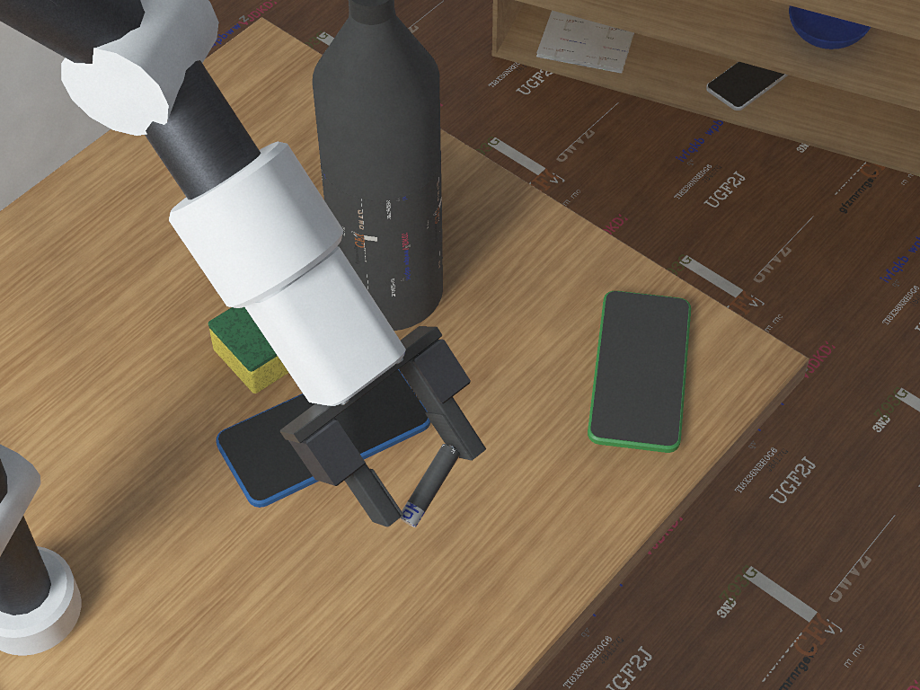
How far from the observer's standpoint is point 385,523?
31.62 inches

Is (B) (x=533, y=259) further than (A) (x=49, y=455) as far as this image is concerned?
Yes

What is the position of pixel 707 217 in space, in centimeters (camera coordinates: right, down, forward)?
(37.6, -19.3, 247.1)

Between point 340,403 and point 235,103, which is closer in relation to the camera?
point 340,403

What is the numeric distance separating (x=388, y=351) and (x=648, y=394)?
485mm

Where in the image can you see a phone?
(640, 372)

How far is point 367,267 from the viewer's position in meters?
1.221

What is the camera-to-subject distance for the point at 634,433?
121.6 cm

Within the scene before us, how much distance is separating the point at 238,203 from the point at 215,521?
48.0cm

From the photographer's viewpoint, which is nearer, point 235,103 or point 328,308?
point 328,308

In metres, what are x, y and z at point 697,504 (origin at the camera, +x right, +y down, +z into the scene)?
(0.317, 0.213, 2.173)

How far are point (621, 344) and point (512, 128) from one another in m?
1.360

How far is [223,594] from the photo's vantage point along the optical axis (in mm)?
1147

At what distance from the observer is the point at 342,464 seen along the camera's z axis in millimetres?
789

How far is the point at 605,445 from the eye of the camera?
1218 mm

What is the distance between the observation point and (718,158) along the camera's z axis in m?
2.543

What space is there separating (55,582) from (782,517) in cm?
126.5

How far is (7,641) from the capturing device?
1.099 metres
